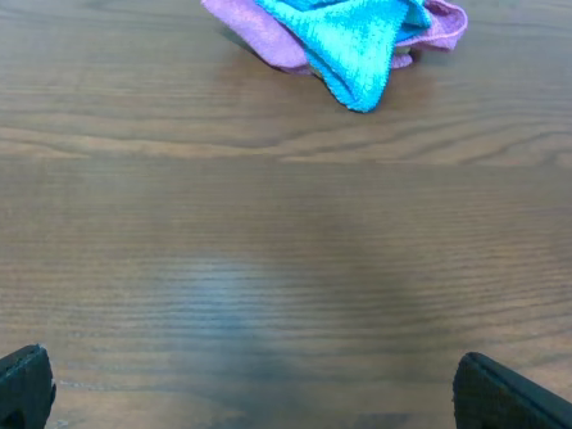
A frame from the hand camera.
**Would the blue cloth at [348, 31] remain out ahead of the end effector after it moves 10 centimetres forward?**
Yes.

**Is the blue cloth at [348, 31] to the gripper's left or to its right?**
Hmm, right.

